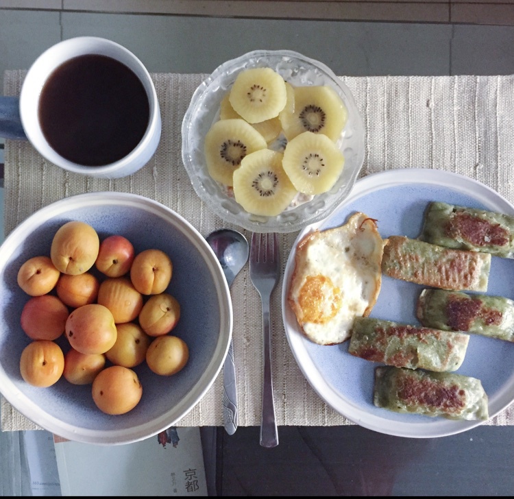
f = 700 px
I'd like the distance from the camera to the stainless steel spoon at (230, 266). [inches] 23.9 inches
From this vantage point, how far off is the book cover at (133, 465) (inches)? 27.2 inches
Depth of the stainless steel fork at (266, 286) from the viewer (inches)? 23.8 inches
the camera and the fried egg at (336, 279) more than 40 inches apart? No
How far into the scene is the spot at (36, 364), counting from the camera (inches)? 21.5 inches
Calculate the distance from the book cover at (133, 465) to the rolled wrap with filling at (407, 345). [inches] 11.6 inches
